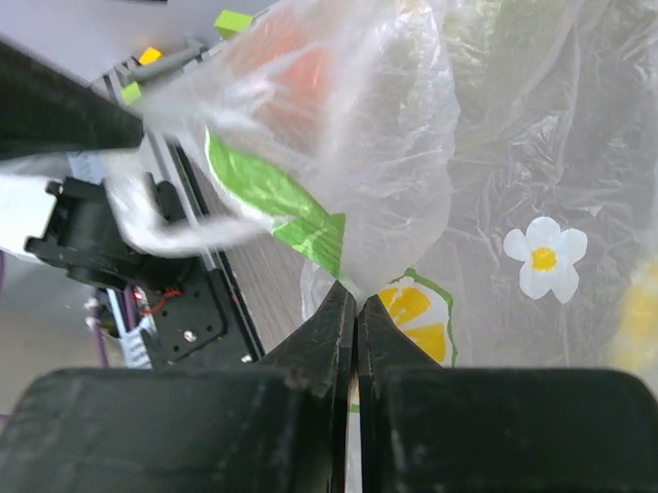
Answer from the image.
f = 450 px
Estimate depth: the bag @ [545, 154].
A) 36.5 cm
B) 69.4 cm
A
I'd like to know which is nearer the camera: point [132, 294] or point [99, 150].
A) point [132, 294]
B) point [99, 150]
B
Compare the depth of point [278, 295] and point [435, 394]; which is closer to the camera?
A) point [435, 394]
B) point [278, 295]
A
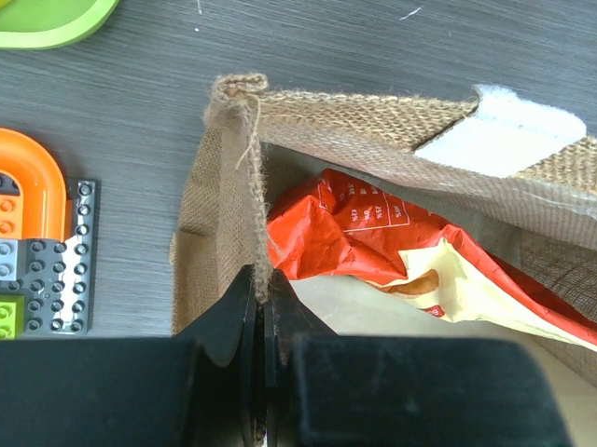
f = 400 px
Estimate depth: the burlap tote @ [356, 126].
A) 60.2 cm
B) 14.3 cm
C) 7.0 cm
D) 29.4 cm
B
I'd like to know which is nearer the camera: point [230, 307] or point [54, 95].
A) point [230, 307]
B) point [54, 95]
A
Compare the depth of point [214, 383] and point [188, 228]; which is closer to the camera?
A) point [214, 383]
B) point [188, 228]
A
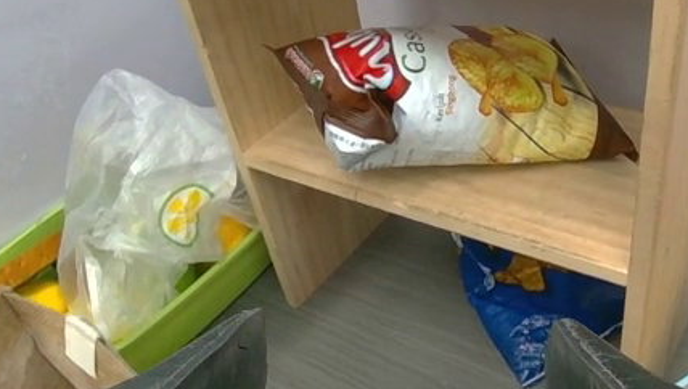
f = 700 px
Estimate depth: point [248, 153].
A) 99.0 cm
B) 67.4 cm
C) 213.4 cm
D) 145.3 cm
B
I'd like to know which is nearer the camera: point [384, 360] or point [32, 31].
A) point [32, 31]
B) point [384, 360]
B
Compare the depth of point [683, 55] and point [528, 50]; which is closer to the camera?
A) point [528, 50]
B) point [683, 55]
B
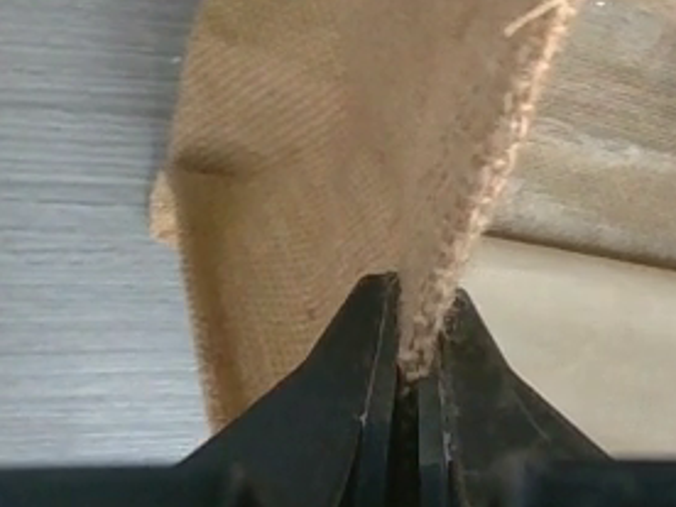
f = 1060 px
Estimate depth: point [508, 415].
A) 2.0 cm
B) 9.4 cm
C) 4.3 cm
B
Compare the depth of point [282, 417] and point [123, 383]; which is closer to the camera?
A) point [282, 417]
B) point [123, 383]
A
